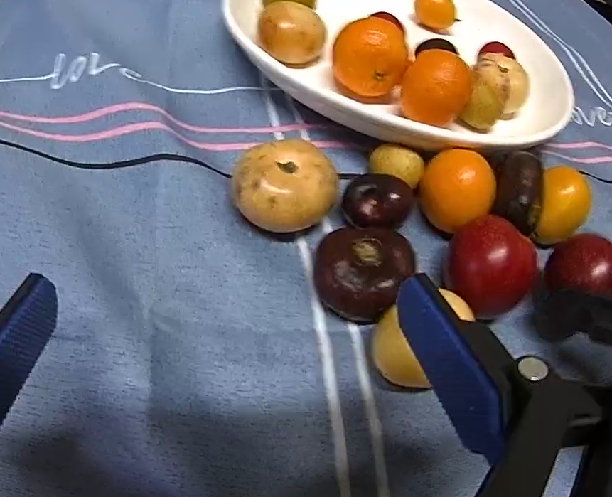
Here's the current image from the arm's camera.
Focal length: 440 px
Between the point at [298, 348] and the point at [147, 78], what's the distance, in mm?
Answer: 180 mm
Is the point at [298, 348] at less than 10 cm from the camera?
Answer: no
